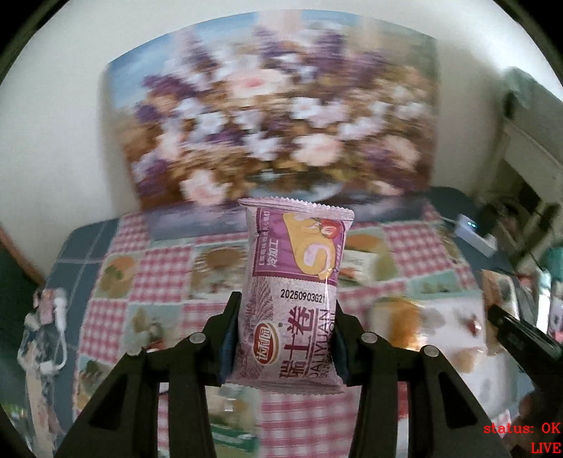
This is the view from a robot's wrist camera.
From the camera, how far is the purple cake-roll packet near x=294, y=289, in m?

0.085

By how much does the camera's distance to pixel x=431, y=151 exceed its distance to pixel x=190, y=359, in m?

0.251

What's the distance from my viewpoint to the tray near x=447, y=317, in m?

0.257

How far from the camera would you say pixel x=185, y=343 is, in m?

0.068

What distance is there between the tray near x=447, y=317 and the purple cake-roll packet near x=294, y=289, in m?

0.333

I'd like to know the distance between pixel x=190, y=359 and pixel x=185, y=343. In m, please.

0.009

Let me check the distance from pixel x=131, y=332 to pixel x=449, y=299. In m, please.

0.543

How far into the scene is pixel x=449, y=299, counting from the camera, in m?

0.271

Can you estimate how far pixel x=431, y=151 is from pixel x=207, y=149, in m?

0.407

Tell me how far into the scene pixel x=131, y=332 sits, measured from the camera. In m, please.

0.282

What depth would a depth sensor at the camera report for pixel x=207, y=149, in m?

0.316

